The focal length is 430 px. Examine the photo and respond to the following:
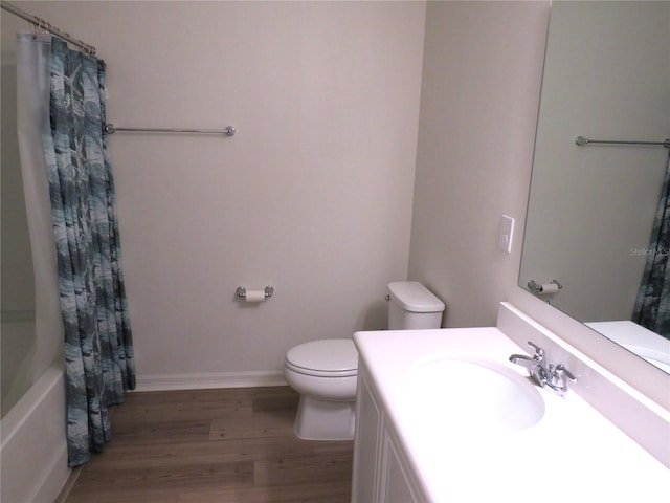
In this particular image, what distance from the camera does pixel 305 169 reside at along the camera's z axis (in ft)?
8.06

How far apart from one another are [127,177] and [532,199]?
200 centimetres

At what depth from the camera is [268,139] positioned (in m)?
2.39

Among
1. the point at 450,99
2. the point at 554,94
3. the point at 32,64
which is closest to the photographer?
the point at 554,94

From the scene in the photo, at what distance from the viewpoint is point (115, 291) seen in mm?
2352

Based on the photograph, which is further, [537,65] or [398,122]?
[398,122]

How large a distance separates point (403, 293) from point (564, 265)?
3.09 feet

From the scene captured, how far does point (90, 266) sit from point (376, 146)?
1.59m

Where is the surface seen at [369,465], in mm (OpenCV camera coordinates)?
(105, 664, 1346)

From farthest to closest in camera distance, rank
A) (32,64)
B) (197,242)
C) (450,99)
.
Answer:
(197,242)
(450,99)
(32,64)

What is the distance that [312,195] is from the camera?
2.49 metres

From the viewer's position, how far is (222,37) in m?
2.25

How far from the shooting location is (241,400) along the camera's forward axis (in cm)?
253

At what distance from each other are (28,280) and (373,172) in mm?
2002

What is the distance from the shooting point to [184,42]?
2.23m

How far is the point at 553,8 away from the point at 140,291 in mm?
2332

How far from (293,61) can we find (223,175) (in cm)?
72

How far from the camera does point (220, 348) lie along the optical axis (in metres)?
2.62

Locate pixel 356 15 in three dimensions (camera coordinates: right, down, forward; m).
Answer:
(0.11, -1.26, 2.31)

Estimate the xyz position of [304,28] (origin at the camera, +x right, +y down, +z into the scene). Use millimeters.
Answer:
(-163, -1175, 2293)

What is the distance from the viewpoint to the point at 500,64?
1.61 meters

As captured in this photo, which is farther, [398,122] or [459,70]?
[398,122]

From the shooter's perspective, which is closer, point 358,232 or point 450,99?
point 450,99
